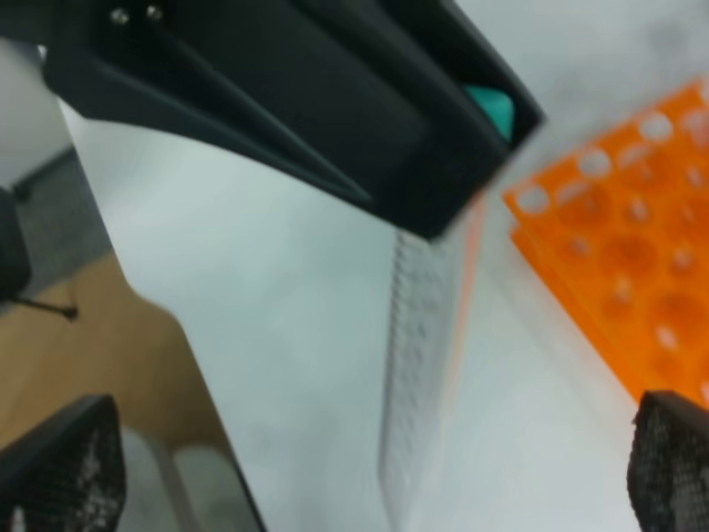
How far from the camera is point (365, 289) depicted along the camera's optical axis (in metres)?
0.428

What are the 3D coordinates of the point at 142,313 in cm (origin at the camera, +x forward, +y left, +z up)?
(143.2, 45.3, -9.7)

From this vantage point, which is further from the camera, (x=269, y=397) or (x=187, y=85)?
(x=269, y=397)

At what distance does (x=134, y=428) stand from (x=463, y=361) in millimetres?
1107

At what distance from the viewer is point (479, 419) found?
38.1 cm

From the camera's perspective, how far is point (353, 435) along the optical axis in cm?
39.9

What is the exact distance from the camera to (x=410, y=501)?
377 millimetres

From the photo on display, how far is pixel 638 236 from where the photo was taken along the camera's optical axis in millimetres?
341

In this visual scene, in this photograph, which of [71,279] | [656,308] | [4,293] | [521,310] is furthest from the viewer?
[71,279]

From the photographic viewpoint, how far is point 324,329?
1.402 ft

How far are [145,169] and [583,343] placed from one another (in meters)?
0.337

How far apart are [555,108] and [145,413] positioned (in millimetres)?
1136

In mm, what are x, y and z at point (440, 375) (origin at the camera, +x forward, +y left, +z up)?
(397, -49, -64)

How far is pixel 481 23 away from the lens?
1.560 feet

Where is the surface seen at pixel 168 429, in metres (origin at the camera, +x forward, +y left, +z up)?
(1.323, 0.366, -0.316)

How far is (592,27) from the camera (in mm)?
449

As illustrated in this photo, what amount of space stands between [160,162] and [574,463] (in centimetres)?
35.4

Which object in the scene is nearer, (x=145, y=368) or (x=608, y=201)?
(x=608, y=201)

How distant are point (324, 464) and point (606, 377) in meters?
0.167

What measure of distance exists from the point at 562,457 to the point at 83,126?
0.435m

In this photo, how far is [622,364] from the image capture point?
1.172 ft

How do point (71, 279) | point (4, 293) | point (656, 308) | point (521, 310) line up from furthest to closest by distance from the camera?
point (71, 279) > point (4, 293) > point (521, 310) > point (656, 308)

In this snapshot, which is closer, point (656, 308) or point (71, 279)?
point (656, 308)
